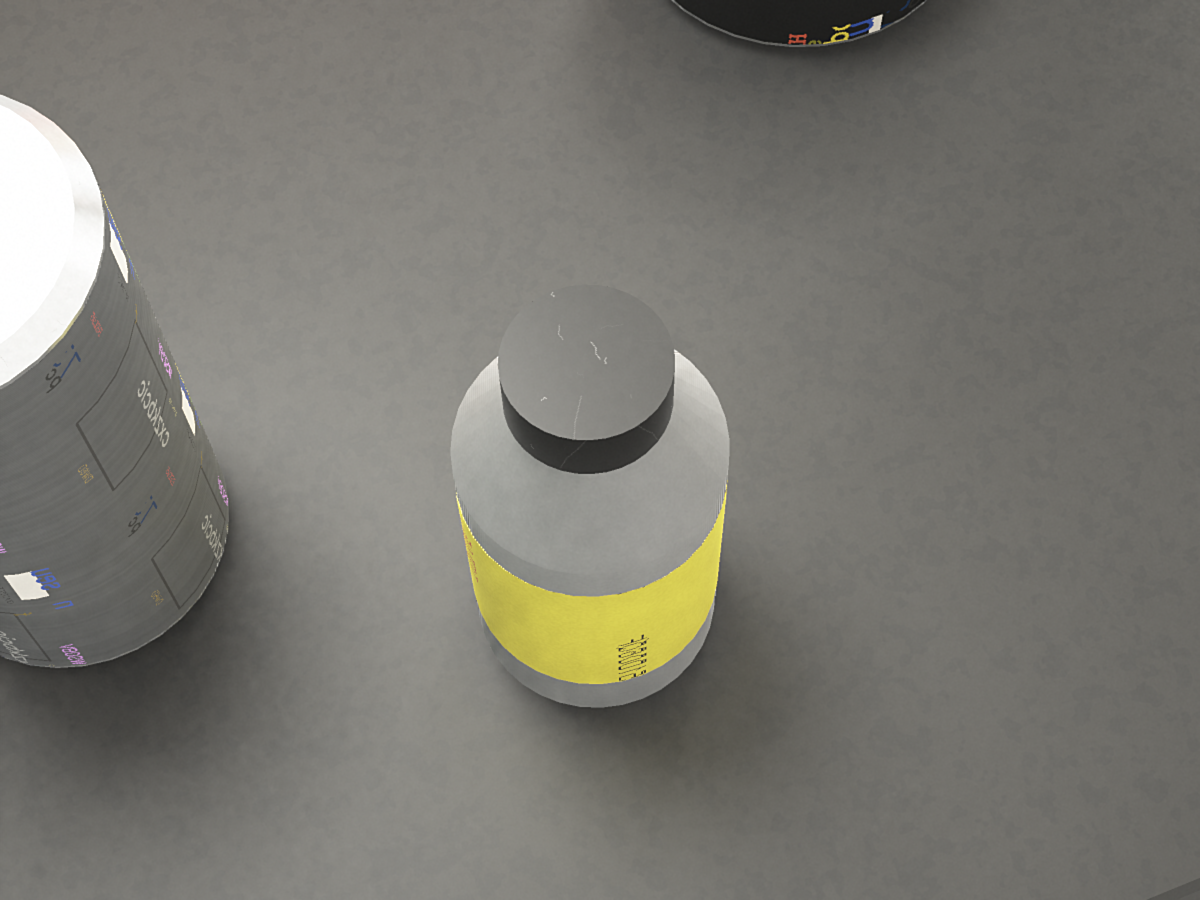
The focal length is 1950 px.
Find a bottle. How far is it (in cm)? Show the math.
Pixel: (592, 498)
Opposite edges: (455, 484), (724, 507)
Apparent span = √((724 − 455)² + (507 − 484)²) = 270 px
Physical span ≈ 4.9 cm
Distance = focal length × physical span / apparent span = 1950 × 4.9 / 270 = 35.4 cm
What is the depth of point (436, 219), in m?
0.47
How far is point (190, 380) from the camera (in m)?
0.45
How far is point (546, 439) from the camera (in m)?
0.33
